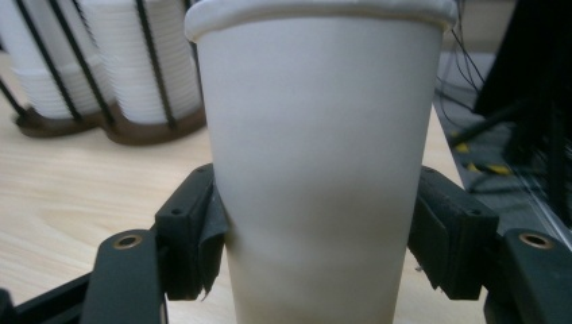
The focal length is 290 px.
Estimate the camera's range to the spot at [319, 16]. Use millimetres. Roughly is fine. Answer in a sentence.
The spot at [319, 16] sits 49 millimetres from the camera.
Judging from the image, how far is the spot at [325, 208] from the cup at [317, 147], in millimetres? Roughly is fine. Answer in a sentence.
The cup at [317, 147] lies at a distance from the spot at [325, 208] of about 14 millimetres.
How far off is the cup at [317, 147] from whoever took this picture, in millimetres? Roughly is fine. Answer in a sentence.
The camera sees the cup at [317, 147] at a depth of 57 millimetres.
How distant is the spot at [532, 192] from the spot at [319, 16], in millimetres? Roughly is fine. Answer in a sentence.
Between the spot at [319, 16] and the spot at [532, 192], the distance is 1109 millimetres.
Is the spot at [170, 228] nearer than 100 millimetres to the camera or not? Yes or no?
Yes
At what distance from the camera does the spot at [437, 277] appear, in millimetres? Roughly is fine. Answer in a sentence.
Along the camera's viewing axis, the spot at [437, 277] is 72 millimetres out.
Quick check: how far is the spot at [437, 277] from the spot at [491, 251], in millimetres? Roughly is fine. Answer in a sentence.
distance from the spot at [437, 277] to the spot at [491, 251] is roughly 14 millimetres
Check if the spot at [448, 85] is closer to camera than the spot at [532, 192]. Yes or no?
No
